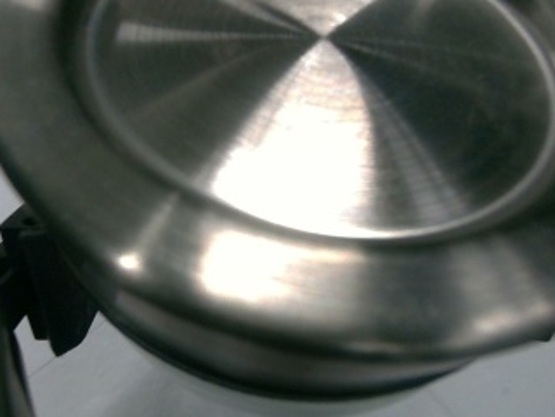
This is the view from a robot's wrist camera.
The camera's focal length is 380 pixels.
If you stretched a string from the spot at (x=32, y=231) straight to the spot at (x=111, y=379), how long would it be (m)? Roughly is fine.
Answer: 0.10 meters
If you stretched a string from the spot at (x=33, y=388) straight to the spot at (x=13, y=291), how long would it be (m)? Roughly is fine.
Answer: 0.10 meters
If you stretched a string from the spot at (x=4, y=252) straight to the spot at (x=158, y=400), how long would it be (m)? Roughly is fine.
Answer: 0.10 meters
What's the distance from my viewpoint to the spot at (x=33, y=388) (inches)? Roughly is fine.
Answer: 6 inches
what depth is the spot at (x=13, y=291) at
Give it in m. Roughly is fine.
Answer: 0.07 meters
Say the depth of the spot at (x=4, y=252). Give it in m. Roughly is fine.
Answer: 0.08 meters
